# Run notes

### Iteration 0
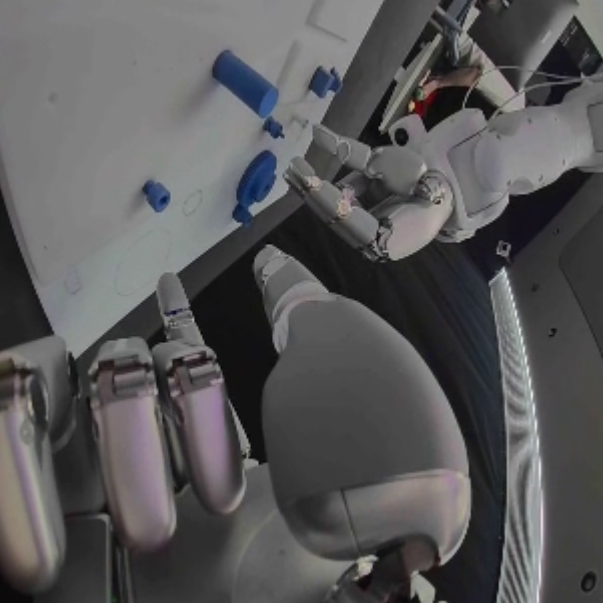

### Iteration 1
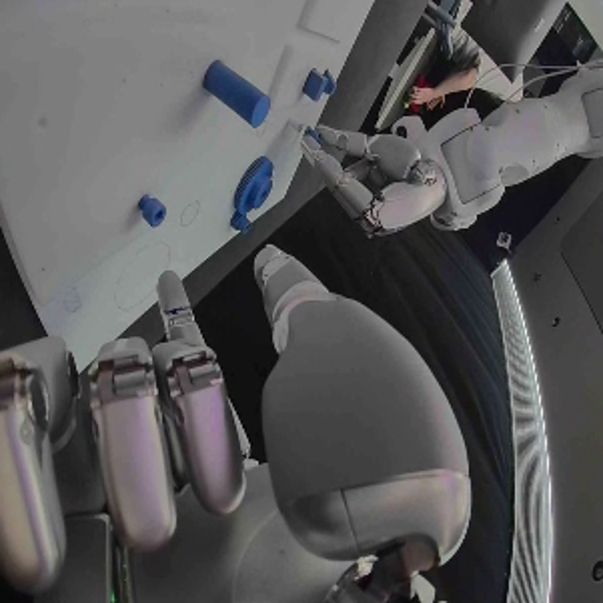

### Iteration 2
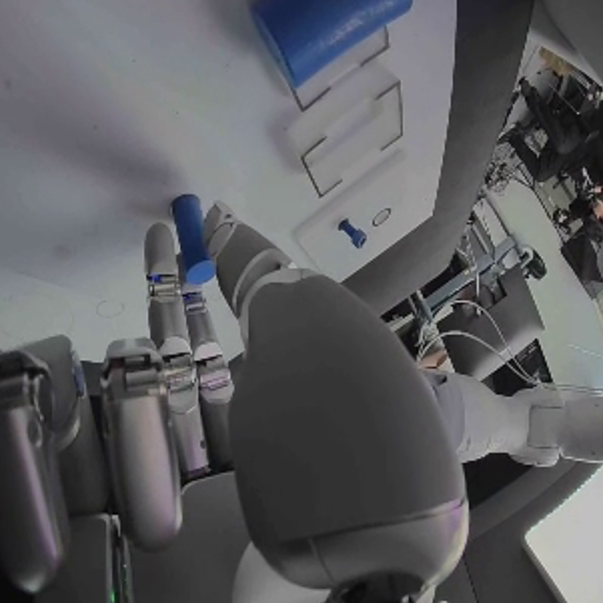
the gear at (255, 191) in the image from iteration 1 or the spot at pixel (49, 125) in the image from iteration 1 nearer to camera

Comparing the gear at (255, 191) in the image from iteration 1 with the spot at pixel (49, 125) in the image from iteration 1, the nearer to the camera is the spot at pixel (49, 125) in the image from iteration 1.

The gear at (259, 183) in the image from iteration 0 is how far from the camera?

Relative to the camera, the gear at (259, 183) in the image from iteration 0 sits at a depth of 28.1 cm.

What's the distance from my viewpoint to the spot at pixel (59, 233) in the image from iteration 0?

The camera is separated from the spot at pixel (59, 233) in the image from iteration 0 by 9.2 cm.

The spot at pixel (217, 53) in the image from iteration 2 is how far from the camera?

Along the camera's viewing axis, the spot at pixel (217, 53) in the image from iteration 2 is 9.2 cm out.

